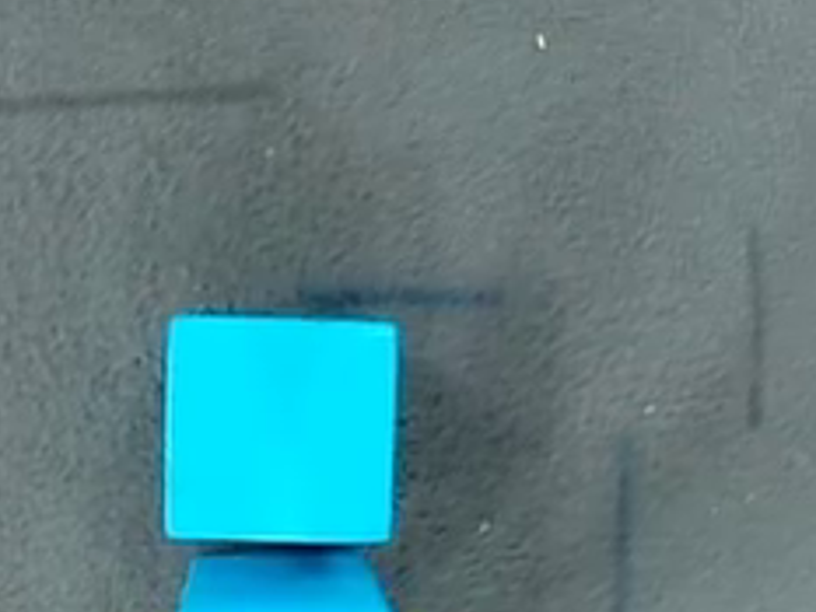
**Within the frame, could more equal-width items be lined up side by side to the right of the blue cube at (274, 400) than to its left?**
yes

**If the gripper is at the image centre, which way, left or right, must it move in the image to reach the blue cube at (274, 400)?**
left

